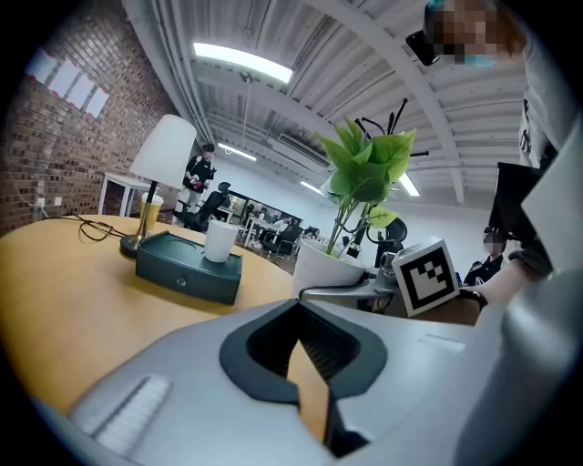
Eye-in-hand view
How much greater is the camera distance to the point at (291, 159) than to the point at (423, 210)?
3.1 feet.

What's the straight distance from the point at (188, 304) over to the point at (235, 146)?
17.9 feet.

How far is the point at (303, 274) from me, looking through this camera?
0.6 feet.

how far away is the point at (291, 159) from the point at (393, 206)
10.2 feet.

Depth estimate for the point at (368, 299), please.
0.5 feet.

